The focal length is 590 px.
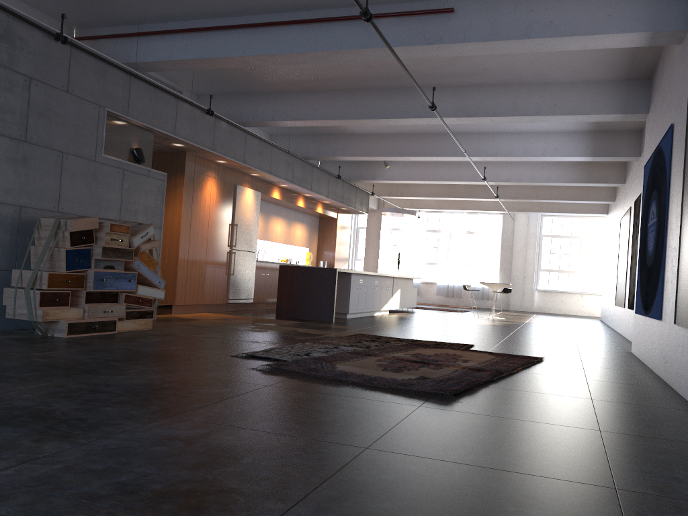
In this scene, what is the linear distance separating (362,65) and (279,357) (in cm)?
514

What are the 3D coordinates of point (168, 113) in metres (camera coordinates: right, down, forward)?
(-2.91, -2.29, 8.62)

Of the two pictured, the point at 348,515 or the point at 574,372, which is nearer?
the point at 348,515

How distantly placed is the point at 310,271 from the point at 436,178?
235 inches

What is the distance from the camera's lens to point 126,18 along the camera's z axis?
304 inches

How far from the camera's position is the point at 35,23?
6.32 metres

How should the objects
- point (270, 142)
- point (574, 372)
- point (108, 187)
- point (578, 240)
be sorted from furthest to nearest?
point (578, 240) > point (270, 142) > point (108, 187) > point (574, 372)

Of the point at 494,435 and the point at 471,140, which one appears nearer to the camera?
the point at 494,435

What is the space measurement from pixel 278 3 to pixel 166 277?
493 centimetres

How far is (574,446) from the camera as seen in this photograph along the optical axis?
3.13 m

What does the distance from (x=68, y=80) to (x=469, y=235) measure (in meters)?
18.4

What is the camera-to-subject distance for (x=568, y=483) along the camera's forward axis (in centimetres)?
252

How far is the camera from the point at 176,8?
7317 millimetres

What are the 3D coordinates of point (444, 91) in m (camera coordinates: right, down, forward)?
(1.20, -2.87, 9.54)

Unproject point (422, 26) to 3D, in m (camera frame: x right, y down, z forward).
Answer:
(0.60, -2.75, 6.69)

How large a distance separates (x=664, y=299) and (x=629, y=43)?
8.89 ft

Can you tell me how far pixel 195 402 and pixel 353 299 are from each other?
8.40 metres

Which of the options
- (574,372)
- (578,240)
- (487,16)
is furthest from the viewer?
(578,240)

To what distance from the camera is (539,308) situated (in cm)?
2285

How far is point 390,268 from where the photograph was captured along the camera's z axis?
2470 cm

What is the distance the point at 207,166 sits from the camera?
10473 millimetres

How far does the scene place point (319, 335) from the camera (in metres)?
8.05

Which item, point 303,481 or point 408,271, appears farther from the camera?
point 408,271
